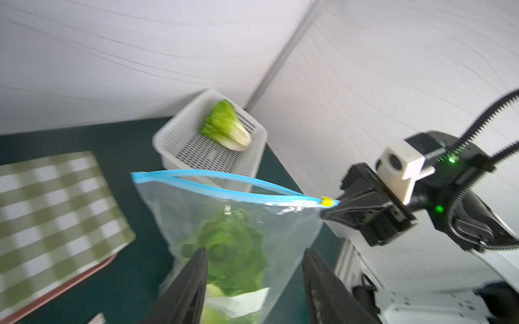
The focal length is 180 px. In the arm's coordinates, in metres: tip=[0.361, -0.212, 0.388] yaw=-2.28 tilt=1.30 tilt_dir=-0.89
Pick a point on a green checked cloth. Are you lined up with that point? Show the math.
Green checked cloth: at (63, 224)
Going straight down, the gripper lands at: (144, 322)
Error right in the picture ≈ -0.182 m
Error up in the picture ≈ 0.117 m
Picture right, in the arm's axes = (cos(yaw), sin(yaw)) = (cos(-2.28), sin(-2.28)) = (-0.651, -0.759)
Picture up, in the arm's axes = (-sin(yaw), cos(yaw)) = (0.759, -0.651)
Move = error right × picture right + error up × picture up = -0.182 × (-0.651, -0.759) + 0.117 × (0.759, -0.651) = (0.207, 0.062) m
New position = tip + move = (0.361, -0.212) + (0.207, 0.062) = (0.568, -0.150) m
Distance to move = √(0.207² + 0.062²) = 0.216 m
Lined up (within 0.02 m)? 0.216 ≥ 0.02, so no
